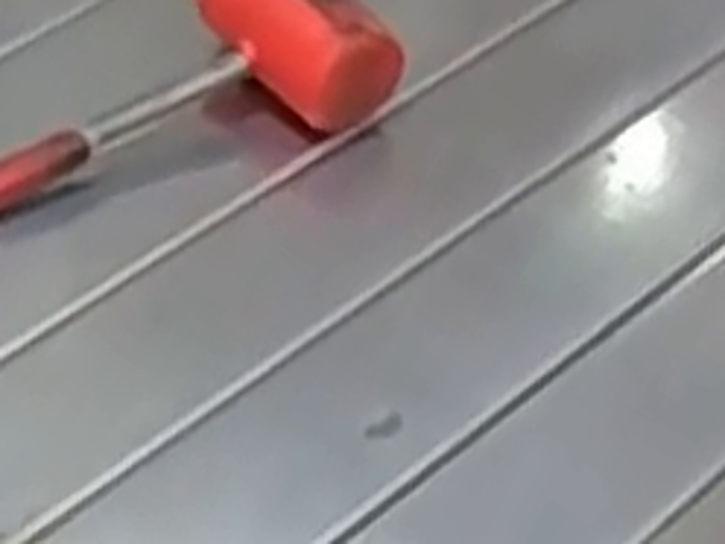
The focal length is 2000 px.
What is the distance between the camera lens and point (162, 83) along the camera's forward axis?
4.111 feet

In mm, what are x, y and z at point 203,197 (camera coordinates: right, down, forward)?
(-97, -45, 1217)

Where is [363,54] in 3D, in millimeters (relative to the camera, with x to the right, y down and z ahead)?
(1, -131, 1203)

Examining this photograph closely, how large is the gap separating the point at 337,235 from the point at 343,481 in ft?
0.751

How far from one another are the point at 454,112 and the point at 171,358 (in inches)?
10.95

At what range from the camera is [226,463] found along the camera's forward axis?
3.402 feet

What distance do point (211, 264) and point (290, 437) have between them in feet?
0.488

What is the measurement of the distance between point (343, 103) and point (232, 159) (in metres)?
0.079

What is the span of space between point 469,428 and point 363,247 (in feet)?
0.646

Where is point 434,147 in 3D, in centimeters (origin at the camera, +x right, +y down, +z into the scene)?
(4.4, -7.8, 126.0)

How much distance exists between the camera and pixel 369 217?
4.050 feet

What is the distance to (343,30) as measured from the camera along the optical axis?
120.0cm

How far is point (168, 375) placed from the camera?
1.090 meters

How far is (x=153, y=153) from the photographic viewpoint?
122.0cm

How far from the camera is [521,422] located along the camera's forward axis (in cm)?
105.6

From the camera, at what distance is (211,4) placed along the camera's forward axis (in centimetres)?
127.6

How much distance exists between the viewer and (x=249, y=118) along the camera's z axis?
49.38 inches

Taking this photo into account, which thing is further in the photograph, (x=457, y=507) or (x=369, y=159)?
(x=369, y=159)

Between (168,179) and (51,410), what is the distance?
0.223 m
